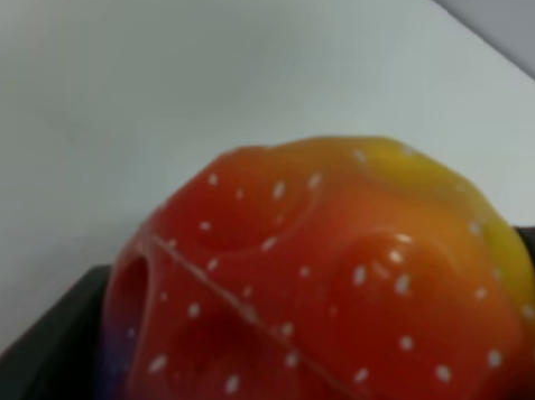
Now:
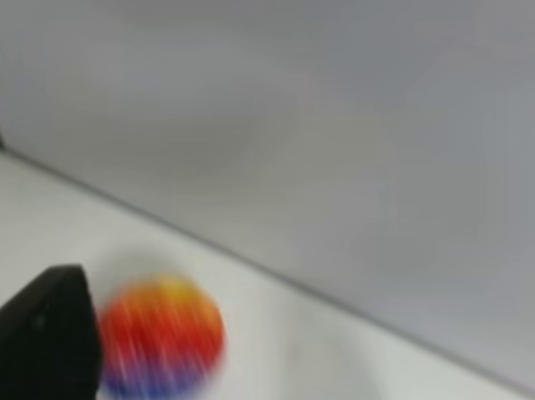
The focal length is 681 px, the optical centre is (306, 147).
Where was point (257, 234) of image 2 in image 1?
out of view
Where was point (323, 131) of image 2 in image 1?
out of view
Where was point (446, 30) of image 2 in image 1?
out of view
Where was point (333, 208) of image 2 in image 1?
out of view
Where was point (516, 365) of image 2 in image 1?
out of view
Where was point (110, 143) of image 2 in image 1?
out of view
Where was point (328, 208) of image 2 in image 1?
out of view
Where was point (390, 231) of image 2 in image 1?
out of view
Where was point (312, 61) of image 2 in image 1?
out of view
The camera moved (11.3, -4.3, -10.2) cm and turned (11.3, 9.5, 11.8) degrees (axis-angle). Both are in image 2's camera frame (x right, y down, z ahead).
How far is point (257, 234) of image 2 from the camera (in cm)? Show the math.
Same point in image 1: out of view, so can't triangulate
Estimated depth ≈ 43.5 cm
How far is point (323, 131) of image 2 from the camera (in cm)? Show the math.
Same point in image 1: out of view, so can't triangulate
Estimated depth ≈ 33.8 cm
